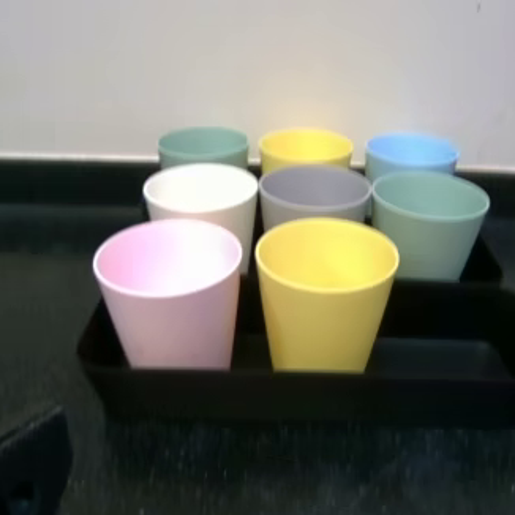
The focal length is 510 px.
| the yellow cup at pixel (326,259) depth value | 297 millimetres |
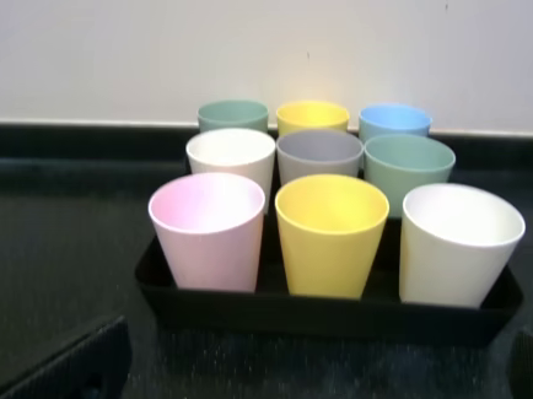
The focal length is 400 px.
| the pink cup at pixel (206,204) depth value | 288 millimetres |
